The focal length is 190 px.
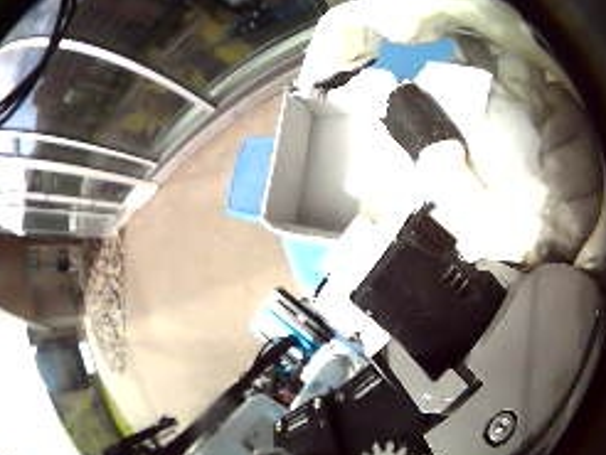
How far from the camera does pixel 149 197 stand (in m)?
2.33

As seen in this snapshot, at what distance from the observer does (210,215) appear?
5.555 feet

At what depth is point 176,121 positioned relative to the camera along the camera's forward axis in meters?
1.56

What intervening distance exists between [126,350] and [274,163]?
18.780 ft

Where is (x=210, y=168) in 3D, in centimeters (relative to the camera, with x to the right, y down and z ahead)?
(-94.4, -64.3, 176.8)

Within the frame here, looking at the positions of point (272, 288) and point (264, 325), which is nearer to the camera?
point (264, 325)

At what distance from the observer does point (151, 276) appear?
212.8cm

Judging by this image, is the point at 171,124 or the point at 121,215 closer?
the point at 171,124

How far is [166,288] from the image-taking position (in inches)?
76.29

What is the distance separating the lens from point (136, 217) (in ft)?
8.24

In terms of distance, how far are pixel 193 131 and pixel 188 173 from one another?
536 mm

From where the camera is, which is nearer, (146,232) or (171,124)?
(171,124)

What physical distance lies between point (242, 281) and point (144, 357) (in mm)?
3353

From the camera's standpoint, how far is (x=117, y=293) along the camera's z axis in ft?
8.87

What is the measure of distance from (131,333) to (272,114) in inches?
186.09

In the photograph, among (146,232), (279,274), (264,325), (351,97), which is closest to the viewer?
(351,97)

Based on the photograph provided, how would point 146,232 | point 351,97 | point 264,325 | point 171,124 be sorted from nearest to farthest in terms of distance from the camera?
point 351,97 < point 264,325 < point 171,124 < point 146,232

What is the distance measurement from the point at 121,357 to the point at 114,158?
5.35 m

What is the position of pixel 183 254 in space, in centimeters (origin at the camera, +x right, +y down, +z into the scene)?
(-134.4, 29.1, 182.3)

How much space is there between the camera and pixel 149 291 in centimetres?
214.7

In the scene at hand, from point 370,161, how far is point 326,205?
5.92 inches

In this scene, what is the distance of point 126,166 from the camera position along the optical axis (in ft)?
5.50

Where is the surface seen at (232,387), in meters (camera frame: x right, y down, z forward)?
(-0.099, 0.245, 0.209)
